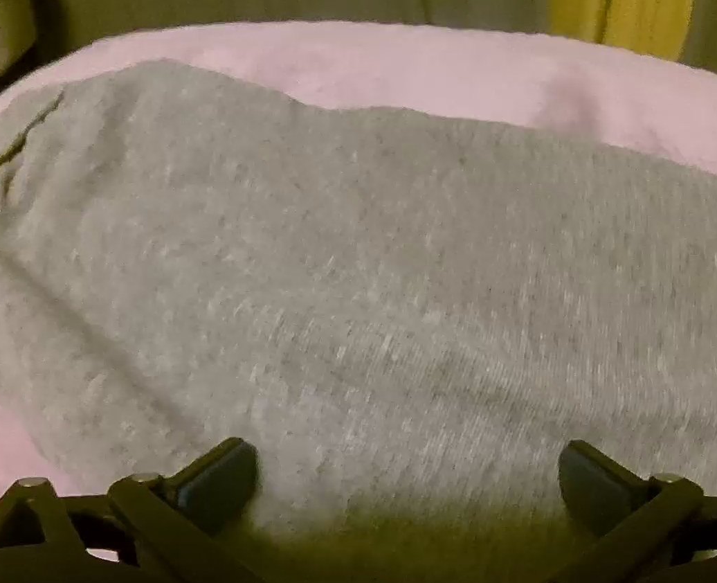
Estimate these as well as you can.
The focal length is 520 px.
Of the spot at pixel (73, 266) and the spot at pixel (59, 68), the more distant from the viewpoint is the spot at pixel (59, 68).
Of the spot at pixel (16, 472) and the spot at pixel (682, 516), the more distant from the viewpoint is the spot at pixel (16, 472).
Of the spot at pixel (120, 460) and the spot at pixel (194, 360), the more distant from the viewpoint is the spot at pixel (194, 360).
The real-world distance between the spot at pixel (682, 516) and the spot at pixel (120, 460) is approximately 15 centimeters.
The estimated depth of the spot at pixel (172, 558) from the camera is 7 centimeters.
